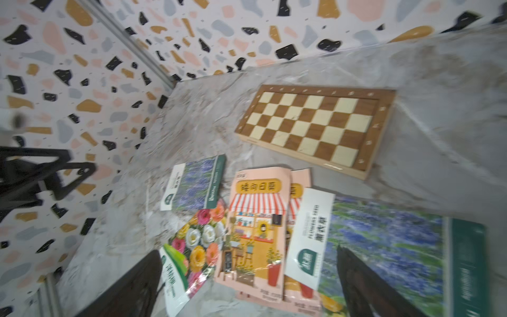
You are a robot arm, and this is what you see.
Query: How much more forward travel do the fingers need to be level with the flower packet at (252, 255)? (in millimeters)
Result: About 110 mm.
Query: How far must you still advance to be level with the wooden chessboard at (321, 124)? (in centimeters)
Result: About 20.3 cm.
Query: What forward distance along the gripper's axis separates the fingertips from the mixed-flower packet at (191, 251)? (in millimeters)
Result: About 153 mm.
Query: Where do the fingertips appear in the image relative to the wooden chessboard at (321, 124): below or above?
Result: Below.
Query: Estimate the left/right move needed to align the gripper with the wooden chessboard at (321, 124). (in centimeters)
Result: Right: 10.7 cm.
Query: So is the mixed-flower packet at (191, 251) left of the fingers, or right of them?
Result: Left.
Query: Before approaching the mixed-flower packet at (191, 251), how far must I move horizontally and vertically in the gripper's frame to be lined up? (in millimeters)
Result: Left: 108 mm and down: 198 mm.
